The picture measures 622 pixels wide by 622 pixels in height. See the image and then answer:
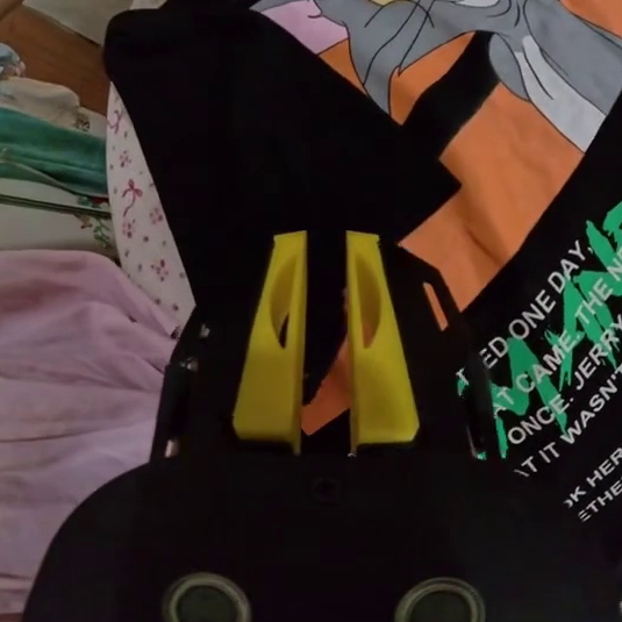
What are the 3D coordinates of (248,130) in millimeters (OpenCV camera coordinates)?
(-46, -125, 202)

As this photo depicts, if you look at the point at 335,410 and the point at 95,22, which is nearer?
the point at 335,410

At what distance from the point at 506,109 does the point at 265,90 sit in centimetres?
16.5

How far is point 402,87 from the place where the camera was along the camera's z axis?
0.536ft

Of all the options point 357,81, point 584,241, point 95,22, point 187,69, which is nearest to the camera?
point 584,241

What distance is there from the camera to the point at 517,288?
6.24 inches

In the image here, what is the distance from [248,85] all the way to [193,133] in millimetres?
58

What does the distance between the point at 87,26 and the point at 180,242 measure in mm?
1946

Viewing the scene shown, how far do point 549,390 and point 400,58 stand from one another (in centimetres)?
22.4

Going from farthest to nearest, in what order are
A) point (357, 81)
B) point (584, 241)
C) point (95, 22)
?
point (95, 22) → point (357, 81) → point (584, 241)

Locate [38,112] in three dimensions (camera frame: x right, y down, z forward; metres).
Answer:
(-0.731, -0.467, 0.564)

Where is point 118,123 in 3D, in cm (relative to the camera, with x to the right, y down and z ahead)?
(-20.4, -18.1, 26.2)

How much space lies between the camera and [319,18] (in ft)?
0.569

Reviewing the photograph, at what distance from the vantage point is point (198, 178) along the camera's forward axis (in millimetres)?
222

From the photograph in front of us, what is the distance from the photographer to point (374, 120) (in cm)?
17.3

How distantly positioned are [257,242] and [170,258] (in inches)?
3.39

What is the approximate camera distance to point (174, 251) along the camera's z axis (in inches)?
9.59

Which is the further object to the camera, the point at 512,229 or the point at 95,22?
the point at 95,22

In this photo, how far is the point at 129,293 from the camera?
10.21 inches

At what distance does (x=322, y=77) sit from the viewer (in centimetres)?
18.0

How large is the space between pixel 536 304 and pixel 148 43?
396 mm

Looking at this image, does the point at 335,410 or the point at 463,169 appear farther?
the point at 335,410

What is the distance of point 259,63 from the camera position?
194 mm
